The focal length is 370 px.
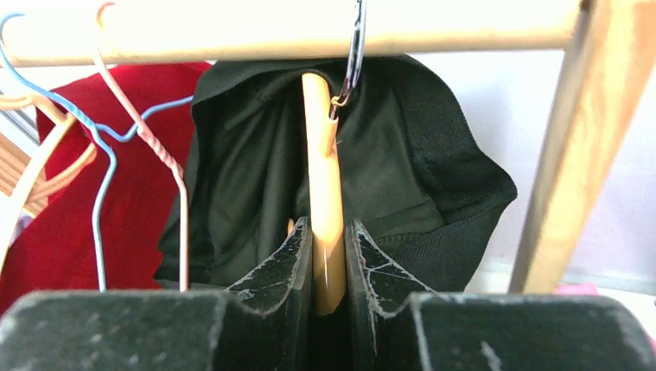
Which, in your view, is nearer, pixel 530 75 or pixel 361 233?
pixel 361 233

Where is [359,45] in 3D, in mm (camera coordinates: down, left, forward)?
(-53, -12, 139)

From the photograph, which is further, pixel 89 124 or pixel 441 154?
pixel 89 124

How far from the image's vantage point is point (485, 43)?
0.129 meters

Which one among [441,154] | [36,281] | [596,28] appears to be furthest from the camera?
[36,281]

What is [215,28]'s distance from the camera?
154 millimetres

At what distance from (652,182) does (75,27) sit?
0.565 m

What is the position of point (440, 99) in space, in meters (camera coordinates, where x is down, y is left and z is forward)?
(-0.042, -0.055, 0.181)

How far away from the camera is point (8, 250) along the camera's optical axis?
0.252 m

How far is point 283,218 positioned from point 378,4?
104mm

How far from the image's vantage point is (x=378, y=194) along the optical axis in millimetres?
187

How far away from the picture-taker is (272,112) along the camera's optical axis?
7.29 inches

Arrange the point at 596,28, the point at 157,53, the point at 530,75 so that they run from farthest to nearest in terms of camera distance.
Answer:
the point at 530,75
the point at 157,53
the point at 596,28

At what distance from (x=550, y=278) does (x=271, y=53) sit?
0.191m

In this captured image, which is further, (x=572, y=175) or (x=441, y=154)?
(x=441, y=154)

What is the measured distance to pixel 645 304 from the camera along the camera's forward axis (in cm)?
54.9

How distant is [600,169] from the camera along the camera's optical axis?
0.478 ft

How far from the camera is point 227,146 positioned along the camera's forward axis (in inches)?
7.45

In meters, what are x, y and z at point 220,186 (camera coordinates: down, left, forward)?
(0.000, 0.055, 0.194)

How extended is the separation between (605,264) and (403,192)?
0.555 meters

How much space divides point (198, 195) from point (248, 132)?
4.5 centimetres

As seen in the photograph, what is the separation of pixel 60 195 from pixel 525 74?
436mm

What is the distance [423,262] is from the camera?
184mm
